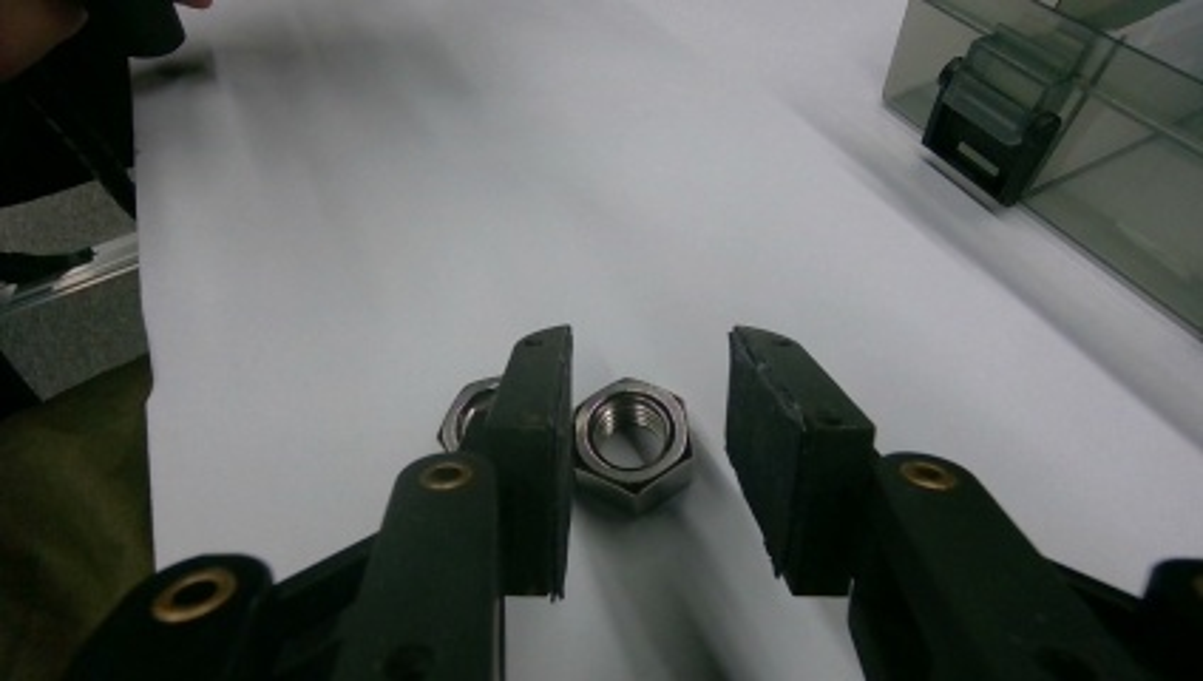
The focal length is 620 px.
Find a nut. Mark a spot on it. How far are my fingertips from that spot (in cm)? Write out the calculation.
Where the fingertips would meet: at (649, 375), depth: about 11.2 cm
Nut: at (634, 410), depth: about 10.5 cm
Ahead = object depth - fingertip depth = 10.5 - 11.2 = -0.7 cm
Right of the fingertips: about -0.3 cm
Down from the fingertips: about 0.5 cm
Straight-line distance = sqrt(ahead^2 + right^2 + down^2) = sqrt((-0.7)^2 + (-0.3)^2 + 0.5^2) = 0.9 cm
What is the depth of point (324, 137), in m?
0.189
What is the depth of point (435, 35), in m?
0.219
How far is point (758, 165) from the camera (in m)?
0.165
